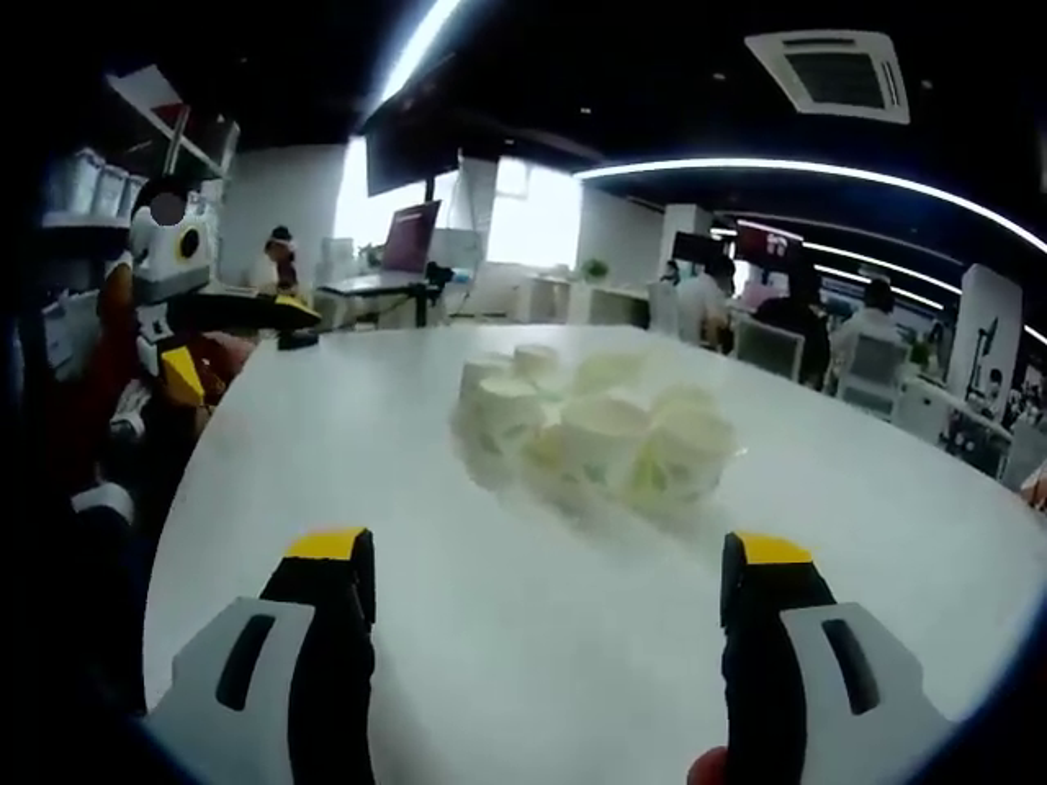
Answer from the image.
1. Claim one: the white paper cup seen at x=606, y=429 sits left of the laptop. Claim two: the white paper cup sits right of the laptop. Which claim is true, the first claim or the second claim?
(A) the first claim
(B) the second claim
B
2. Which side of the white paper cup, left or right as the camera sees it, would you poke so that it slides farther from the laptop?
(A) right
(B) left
B
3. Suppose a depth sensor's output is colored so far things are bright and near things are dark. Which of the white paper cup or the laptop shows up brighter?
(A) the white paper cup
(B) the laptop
B
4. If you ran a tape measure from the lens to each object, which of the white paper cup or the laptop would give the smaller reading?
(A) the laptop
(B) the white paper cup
B
